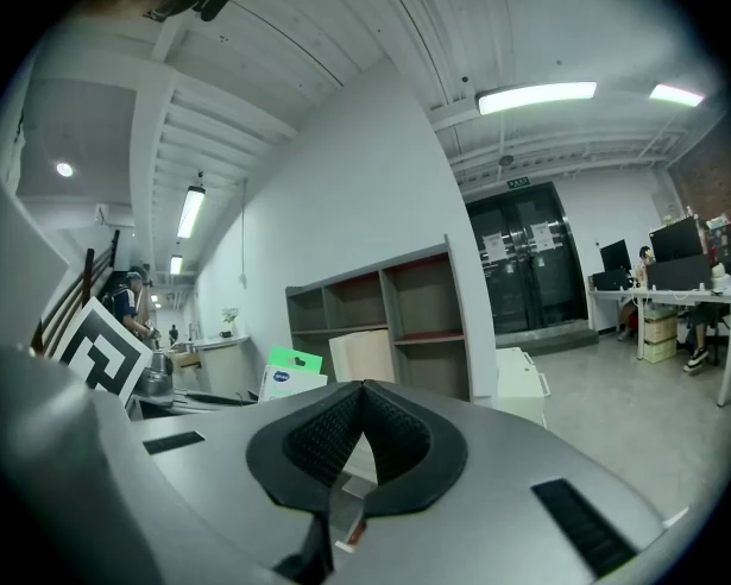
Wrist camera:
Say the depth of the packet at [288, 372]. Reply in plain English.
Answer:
The packet at [288, 372] sits 17.8 centimeters from the camera.
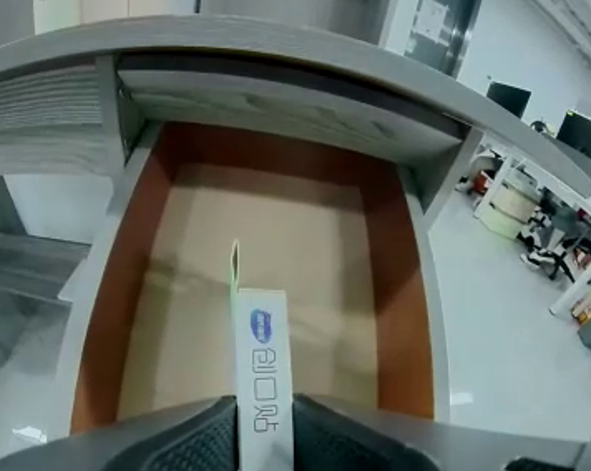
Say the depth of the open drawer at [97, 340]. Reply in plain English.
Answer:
The open drawer at [97, 340] sits 9.5 centimeters from the camera.
